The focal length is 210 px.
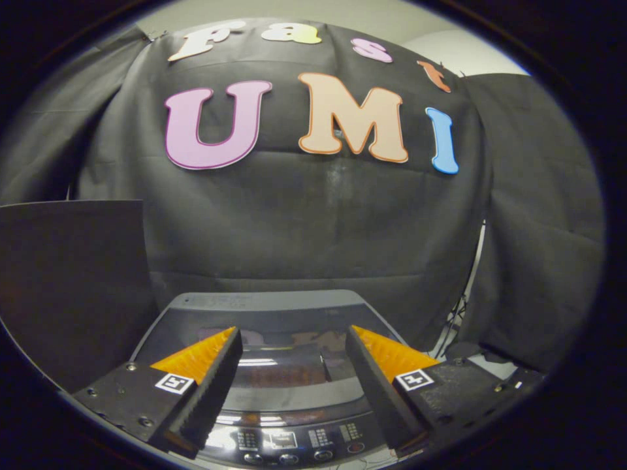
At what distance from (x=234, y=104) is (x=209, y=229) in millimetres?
341

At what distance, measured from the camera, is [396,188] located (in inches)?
20.91

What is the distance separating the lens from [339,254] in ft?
1.724

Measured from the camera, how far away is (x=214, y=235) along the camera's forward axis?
435mm

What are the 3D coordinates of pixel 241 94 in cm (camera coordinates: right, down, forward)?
(-16.0, -38.3, 37.7)

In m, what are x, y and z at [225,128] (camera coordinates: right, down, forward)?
(-0.191, -0.275, 0.394)

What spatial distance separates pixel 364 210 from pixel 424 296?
44.0 cm

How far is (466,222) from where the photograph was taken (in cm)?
64.3

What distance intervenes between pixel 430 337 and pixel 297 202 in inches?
34.97

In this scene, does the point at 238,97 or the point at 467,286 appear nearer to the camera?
the point at 238,97

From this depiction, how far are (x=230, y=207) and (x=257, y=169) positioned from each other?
0.110 m

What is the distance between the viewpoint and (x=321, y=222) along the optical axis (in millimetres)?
493

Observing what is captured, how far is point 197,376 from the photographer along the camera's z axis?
2.67 inches

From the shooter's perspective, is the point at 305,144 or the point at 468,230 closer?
the point at 305,144

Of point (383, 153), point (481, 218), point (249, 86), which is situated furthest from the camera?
point (481, 218)

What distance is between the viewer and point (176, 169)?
38.3 cm

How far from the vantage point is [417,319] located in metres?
0.683

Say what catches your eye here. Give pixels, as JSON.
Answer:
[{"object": "grey top-loading washing machine", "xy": [267, 303]}, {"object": "dark flat panel", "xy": [64, 281]}, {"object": "control panel", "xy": [293, 440]}]
